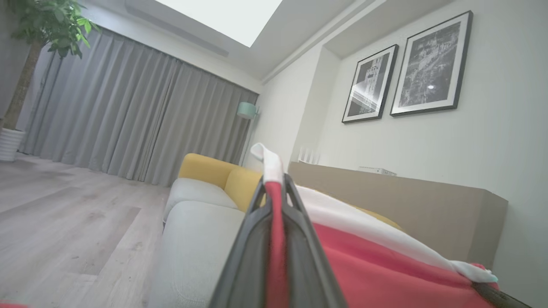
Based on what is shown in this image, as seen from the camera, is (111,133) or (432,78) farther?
(111,133)

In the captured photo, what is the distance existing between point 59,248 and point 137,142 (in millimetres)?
2533

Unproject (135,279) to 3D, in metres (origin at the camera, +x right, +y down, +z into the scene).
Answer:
(-0.723, 0.604, 1.056)

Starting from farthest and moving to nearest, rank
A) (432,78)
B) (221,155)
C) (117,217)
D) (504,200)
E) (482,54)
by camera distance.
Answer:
(221,155)
(117,217)
(432,78)
(482,54)
(504,200)

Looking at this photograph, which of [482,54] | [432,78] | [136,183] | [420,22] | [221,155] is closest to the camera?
[482,54]

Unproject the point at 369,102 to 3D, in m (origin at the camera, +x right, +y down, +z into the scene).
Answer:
(0.795, -0.511, 1.739)

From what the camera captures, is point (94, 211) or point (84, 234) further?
point (94, 211)

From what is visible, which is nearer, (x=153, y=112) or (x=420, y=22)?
(x=420, y=22)

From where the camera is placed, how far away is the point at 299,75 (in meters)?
2.594

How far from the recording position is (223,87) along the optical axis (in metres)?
3.783

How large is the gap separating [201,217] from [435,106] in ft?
5.016

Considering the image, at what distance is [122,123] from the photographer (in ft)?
10.486

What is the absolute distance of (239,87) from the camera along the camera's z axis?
3902 mm

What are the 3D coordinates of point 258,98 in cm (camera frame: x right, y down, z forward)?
(-30.2, -125.9, 402.8)

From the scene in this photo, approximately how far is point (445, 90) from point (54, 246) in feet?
7.871

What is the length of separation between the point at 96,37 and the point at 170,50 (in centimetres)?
103.8

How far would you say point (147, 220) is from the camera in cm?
186.4

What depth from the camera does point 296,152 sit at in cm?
217.5

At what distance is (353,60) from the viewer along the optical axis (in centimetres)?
216.0

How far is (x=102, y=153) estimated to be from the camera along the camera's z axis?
3.115m

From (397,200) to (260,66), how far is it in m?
3.284

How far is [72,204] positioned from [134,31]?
110.71 inches

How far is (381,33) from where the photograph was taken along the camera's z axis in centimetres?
185.5
